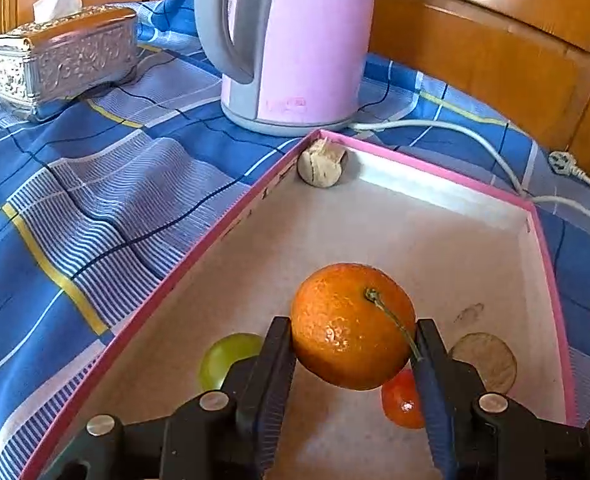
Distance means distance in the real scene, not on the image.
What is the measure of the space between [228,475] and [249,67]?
30.5 centimetres

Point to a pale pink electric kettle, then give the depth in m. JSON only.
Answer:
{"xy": [302, 4], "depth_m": 0.270}

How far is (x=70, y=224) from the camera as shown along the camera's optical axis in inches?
8.78

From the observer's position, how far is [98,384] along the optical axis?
123 millimetres

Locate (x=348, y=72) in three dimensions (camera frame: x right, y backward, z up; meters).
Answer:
(0.047, -0.330, 0.155)

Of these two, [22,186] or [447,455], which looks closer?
[447,455]

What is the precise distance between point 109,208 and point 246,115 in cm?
16.2

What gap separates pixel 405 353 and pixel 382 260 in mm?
130

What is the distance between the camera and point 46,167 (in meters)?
0.254

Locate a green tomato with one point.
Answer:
(228, 358)

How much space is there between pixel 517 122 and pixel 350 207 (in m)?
0.319

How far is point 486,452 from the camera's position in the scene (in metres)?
0.062

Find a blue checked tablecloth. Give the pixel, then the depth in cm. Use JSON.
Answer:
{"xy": [42, 223], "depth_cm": 21.3}

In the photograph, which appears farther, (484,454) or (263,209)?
(263,209)

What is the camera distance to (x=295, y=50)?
294 mm

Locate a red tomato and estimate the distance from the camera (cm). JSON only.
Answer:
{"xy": [400, 401], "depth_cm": 13.7}

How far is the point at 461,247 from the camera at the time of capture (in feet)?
0.817

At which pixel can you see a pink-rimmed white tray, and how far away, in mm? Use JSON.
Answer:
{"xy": [480, 223], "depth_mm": 271}

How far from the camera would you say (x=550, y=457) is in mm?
57

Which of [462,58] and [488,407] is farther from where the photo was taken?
[462,58]

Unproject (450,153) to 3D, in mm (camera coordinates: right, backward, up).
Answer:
(157, -361, 88)

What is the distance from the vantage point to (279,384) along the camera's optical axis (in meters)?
0.093

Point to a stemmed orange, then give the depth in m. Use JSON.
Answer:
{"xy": [352, 326], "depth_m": 0.101}
